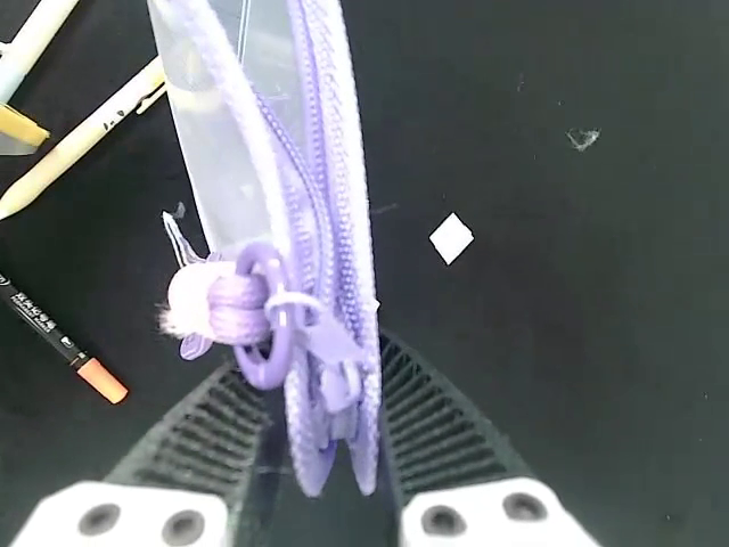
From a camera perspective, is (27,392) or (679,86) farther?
(679,86)

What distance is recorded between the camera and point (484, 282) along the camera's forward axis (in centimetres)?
31.9

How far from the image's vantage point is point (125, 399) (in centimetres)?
27.6

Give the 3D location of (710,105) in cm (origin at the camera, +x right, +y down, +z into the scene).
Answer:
(24.1, -11.1, 35.1)

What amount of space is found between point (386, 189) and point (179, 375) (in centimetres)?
15.7

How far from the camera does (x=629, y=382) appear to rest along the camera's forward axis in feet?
1.116

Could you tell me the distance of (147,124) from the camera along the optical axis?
0.911 feet

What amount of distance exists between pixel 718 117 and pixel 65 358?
43.3 cm

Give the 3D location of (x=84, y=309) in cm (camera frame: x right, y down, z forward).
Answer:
(-14.3, 2.2, 27.2)

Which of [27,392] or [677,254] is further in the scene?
[677,254]

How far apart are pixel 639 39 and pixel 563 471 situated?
0.285 meters

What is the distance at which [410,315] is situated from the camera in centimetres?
30.9

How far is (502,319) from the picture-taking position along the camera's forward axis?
0.322 m

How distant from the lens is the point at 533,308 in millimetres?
326

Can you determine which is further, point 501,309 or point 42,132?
point 501,309

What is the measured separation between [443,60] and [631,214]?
159 millimetres

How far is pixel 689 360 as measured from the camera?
0.350 meters

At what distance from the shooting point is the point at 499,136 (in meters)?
0.321

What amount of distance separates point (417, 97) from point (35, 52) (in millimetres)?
204

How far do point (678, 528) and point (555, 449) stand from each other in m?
0.113

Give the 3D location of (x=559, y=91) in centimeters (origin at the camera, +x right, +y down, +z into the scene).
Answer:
(12.9, -11.2, 32.9)
